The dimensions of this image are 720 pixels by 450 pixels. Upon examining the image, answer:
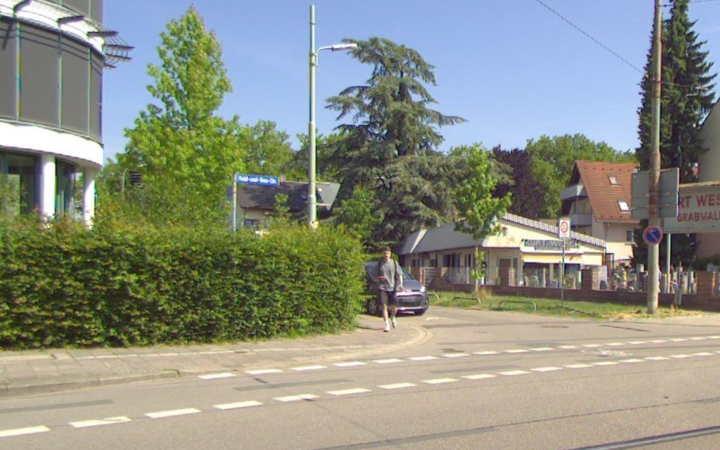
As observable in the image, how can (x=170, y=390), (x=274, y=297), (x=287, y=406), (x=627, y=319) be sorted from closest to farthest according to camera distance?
1. (x=287, y=406)
2. (x=170, y=390)
3. (x=274, y=297)
4. (x=627, y=319)

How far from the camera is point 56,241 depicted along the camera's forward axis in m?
12.5

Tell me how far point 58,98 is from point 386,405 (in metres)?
16.6

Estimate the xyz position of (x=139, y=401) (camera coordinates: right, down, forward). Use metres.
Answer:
(-2.23, 1.75, 7.90)

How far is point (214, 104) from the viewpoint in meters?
25.3

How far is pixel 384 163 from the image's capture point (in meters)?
74.4

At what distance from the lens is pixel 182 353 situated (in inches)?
455

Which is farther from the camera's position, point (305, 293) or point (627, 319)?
point (627, 319)

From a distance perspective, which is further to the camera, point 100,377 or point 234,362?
point 234,362

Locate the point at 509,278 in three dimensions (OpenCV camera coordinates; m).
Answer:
(7.39, 2.51, 36.40)

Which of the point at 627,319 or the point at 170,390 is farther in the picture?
the point at 627,319

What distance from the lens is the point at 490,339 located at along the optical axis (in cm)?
1395

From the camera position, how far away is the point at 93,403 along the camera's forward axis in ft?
25.9

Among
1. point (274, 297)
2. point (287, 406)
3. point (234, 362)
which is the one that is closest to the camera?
point (287, 406)

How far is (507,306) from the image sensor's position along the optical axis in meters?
23.8

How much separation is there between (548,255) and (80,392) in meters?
34.3

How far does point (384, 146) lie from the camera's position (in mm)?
76125

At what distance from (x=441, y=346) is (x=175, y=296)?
15.3ft

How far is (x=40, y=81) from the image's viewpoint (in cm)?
2075

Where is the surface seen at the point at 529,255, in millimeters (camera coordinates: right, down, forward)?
(9235, 1569, 39983)

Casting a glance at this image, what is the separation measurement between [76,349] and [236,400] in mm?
4857

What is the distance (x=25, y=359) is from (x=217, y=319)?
3.58 metres

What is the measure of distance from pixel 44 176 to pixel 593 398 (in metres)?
17.2
